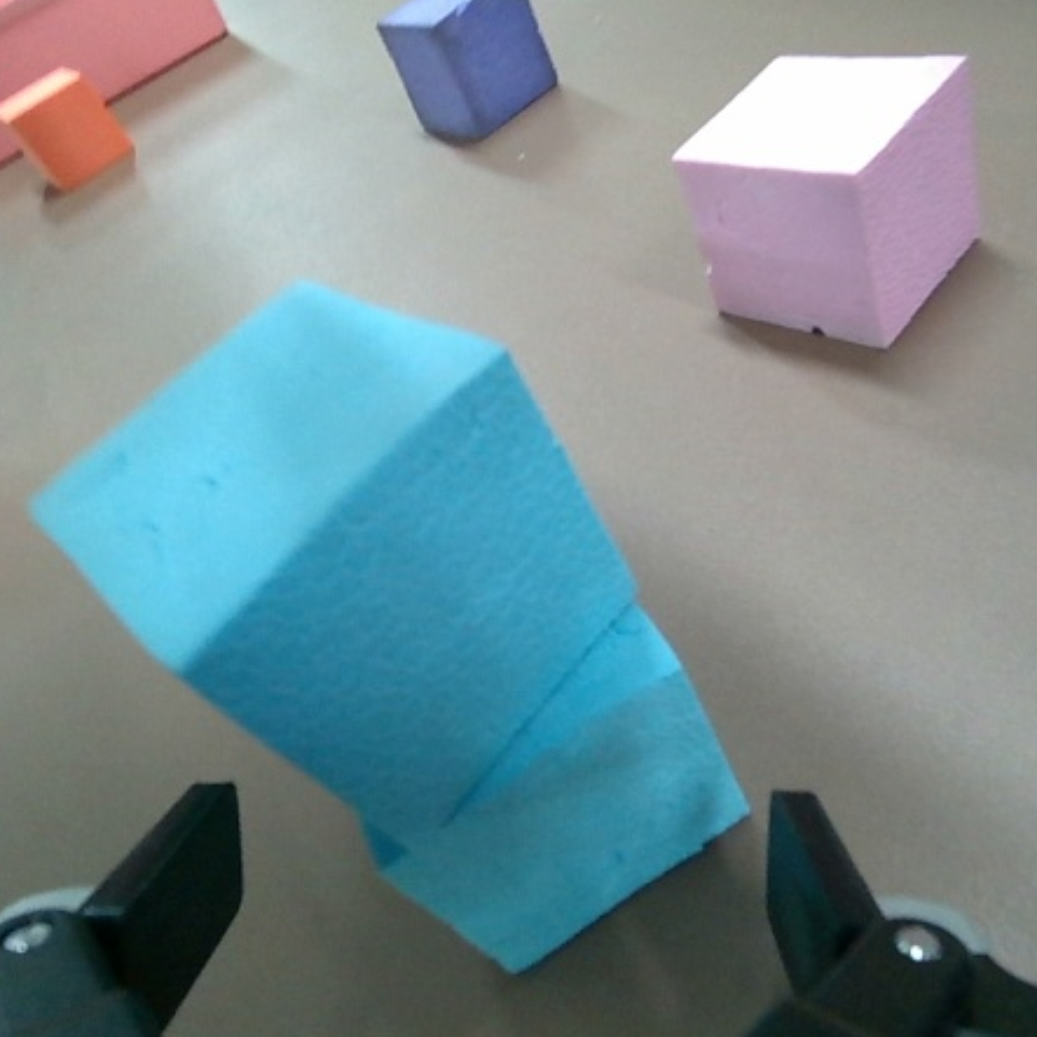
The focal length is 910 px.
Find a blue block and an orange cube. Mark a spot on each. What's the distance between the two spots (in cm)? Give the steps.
Blue block: at (464, 43), depth ~ 46.0 cm
Orange cube: at (59, 118), depth ~ 67.9 cm
Gap across the image ~ 33.7 cm
Depth gap = 67.9 - 46.0 = 21.9 cm
Total distance = sqrt(gap across the image**2 + depth gap**2) = sqrt(33.7**2 + 21.9**2) = 40.2 cm
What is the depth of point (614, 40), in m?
0.52
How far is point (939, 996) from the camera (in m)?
0.10
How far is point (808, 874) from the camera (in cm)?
12.3
